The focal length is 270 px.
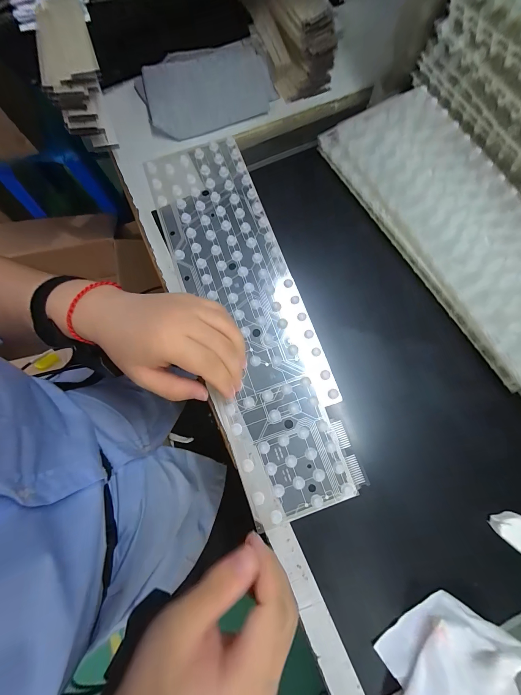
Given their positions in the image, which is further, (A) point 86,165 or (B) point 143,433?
(A) point 86,165

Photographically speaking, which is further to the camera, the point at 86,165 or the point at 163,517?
the point at 86,165

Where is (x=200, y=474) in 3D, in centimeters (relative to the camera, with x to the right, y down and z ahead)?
(-9.1, 19.2, 40.9)

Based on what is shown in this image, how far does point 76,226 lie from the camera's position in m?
1.004

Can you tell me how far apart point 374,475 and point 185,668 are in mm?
190

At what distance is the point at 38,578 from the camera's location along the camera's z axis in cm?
18.1

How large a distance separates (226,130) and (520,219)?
0.335m

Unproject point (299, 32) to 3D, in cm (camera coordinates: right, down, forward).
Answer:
(4.5, -36.3, 31.2)

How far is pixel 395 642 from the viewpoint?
0.212 m

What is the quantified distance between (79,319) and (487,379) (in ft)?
1.257

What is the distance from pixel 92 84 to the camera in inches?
9.90

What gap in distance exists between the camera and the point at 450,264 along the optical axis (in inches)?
10.34

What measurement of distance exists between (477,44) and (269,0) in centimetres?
23.7

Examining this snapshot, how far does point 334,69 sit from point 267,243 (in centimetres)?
27.2

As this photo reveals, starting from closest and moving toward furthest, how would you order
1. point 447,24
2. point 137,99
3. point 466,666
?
point 466,666 < point 447,24 < point 137,99

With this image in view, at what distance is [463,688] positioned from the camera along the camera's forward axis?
0.187 meters

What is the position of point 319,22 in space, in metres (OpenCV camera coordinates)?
(0.068, -0.377, 0.313)

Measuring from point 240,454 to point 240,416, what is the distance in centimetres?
3.3

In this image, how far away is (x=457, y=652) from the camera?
19.5 centimetres

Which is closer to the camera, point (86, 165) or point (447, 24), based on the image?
point (447, 24)

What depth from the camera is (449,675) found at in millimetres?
191

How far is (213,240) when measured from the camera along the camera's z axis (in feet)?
0.957

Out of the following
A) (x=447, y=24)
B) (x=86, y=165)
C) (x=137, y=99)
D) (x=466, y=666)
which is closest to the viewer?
(x=466, y=666)
